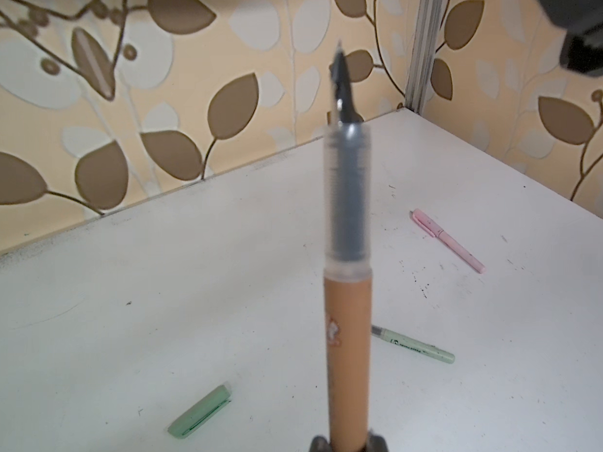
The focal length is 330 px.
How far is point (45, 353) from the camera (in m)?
0.350
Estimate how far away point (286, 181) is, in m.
0.560
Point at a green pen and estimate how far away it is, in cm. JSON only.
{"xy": [383, 333], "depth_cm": 37.4}
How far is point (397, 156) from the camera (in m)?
0.617
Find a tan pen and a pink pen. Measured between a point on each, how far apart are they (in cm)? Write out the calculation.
Tan pen: at (348, 272), depth ≈ 7.2 cm
Pink pen: at (422, 219), depth ≈ 49.9 cm
Difference across the image ≈ 13.5 cm
Depth difference = 49.9 - 7.2 = 42.7 cm
Distance = sqrt(difference across the image^2 + depth difference^2) = sqrt(13.5^2 + 42.7^2) = 44.8 cm
